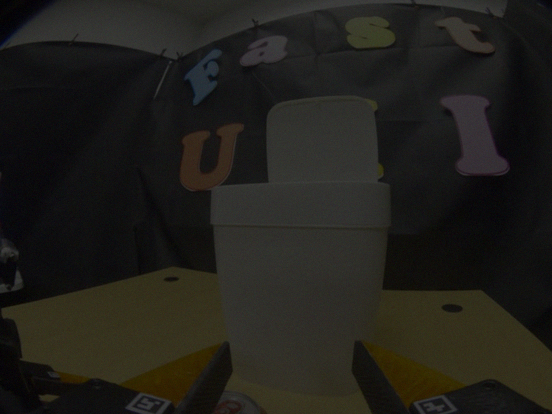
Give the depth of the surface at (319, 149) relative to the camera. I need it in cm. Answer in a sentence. The estimated depth of the surface at (319, 149) from the camera is 41.7 centimeters.
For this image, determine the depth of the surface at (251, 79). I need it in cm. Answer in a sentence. The distance between the lens and the surface at (251, 79) is 89.9 centimeters.
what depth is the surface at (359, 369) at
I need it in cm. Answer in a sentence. In camera coordinates, the surface at (359, 369) has a depth of 10.7 centimeters.
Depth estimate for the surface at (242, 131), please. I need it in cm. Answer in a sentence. The range from the camera to the surface at (242, 131) is 88.7 centimeters.
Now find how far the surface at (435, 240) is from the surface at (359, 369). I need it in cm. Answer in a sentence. The straight-line distance between the surface at (359, 369) and the surface at (435, 240) is 60.1 centimeters.
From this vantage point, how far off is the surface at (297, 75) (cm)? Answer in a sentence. The surface at (297, 75) lies at roughly 80.9 centimeters from the camera.
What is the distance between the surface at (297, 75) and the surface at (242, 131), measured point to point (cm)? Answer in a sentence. A string stretched from the surface at (297, 75) to the surface at (242, 131) would measure 31.6 centimeters.
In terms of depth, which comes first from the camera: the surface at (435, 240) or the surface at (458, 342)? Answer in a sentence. For the surface at (435, 240) versus the surface at (458, 342), closer to the camera is the surface at (458, 342).
